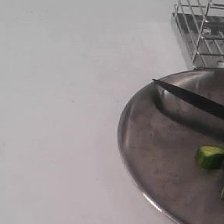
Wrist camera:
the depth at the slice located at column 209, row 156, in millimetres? ~342 millimetres
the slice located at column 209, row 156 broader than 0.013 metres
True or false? true
